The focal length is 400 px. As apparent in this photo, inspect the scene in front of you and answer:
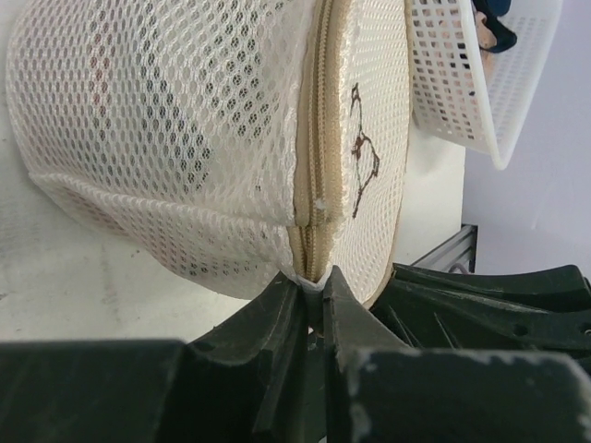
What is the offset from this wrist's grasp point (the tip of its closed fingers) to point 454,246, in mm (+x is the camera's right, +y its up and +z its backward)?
(258, -23, -496)

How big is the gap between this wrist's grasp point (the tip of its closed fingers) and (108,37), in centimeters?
11.7

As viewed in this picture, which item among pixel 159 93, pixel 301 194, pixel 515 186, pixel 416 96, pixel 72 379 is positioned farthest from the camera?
pixel 515 186

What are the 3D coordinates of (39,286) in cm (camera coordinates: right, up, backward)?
(-12.8, -3.3, -21.0)

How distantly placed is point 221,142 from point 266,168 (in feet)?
0.07

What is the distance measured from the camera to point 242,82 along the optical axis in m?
0.13

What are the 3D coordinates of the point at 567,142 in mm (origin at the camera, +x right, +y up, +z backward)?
(417, 121, -576)

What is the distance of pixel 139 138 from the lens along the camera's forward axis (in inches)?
6.02

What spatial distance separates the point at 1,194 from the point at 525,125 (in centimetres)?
67.1

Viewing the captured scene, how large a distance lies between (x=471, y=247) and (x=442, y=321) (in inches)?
21.34

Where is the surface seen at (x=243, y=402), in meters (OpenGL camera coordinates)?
(-0.007, -0.023, -0.052)

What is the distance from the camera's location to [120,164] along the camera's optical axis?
0.16m

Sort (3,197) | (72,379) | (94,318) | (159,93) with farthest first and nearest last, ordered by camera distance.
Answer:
(94,318), (3,197), (159,93), (72,379)

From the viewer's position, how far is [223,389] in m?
0.05

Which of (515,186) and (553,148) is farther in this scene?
(515,186)

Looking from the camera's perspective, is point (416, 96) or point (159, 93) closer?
point (159, 93)

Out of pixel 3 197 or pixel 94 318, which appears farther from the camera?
pixel 94 318

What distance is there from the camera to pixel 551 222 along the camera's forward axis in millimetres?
615

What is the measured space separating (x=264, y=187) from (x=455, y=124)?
36.4 cm

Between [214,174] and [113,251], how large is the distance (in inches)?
4.98

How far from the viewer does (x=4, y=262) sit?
7.78 inches

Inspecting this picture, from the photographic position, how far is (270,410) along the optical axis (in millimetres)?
63

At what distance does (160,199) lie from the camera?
0.15 m

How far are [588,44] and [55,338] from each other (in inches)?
27.66

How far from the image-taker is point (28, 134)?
0.608ft

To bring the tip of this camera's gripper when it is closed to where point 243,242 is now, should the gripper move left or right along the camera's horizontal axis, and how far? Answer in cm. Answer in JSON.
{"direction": "left", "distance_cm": 2.4}

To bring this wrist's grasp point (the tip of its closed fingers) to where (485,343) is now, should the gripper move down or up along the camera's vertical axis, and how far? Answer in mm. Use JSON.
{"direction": "down", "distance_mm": 49}
